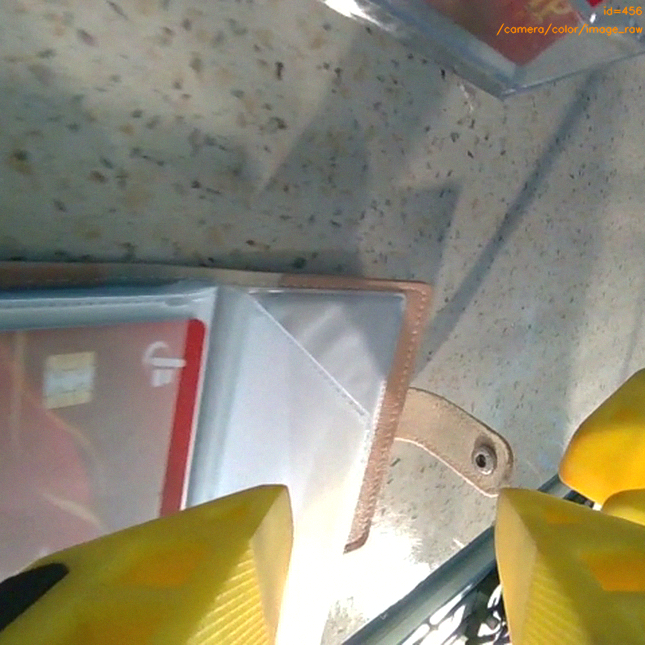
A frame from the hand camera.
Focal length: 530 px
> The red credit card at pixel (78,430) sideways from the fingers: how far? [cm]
6.1 to the left
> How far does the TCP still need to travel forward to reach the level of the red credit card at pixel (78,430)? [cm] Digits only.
1.1
